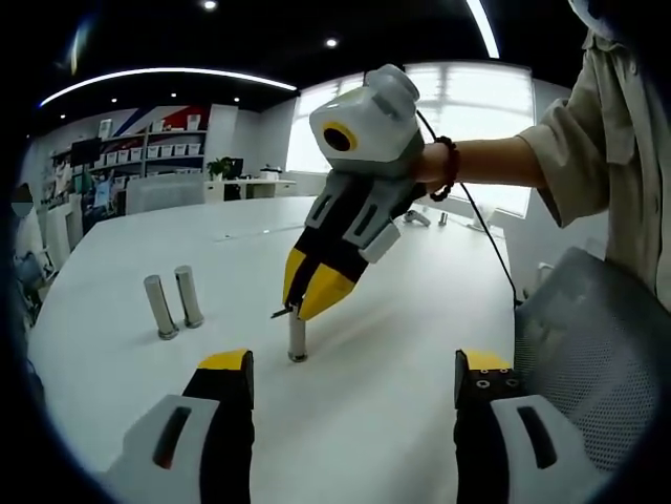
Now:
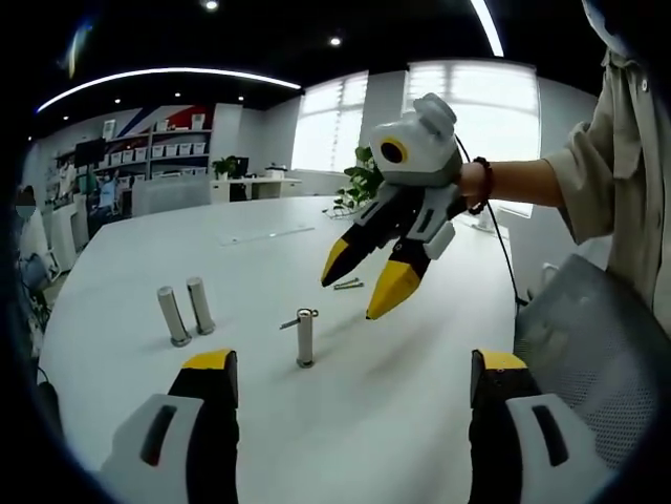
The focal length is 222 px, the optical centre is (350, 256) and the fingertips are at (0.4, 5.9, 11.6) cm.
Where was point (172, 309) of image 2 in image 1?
[160, 300]
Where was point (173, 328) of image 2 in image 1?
[160, 320]
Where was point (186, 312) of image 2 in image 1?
[173, 303]
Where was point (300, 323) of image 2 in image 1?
[291, 314]
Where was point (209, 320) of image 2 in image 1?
[197, 313]
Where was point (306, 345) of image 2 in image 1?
[298, 339]
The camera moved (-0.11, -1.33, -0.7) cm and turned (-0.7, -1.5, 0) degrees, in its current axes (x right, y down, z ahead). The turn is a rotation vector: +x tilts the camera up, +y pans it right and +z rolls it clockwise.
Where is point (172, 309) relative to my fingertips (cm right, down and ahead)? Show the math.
In image 1: (160, 300)
Lens distortion: too large to triangulate
Depth ≈ 16.7 cm
Right of the camera ≈ -18.1 cm
Down from the camera ≈ 5.4 cm
From the fingertips = (right, down, depth) - fingertips = (-18.1, 5.4, 16.7) - (0.4, 5.9, 11.6) = (-18.5, -0.5, 5.1) cm
If I closed now, would that point be between the fingertips? no
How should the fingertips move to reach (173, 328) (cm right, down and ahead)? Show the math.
In image 1: (160, 320)
Lens distortion: too large to triangulate
Depth ≈ 17.0 cm
Right of the camera ≈ -18.8 cm
Down from the camera ≈ 7.6 cm
From the fingertips = (right, down, depth) - fingertips = (-18.8, 7.6, 17.0) - (0.4, 5.9, 11.6) = (-19.2, 1.7, 5.4) cm
If I closed now, would that point be between the fingertips? no
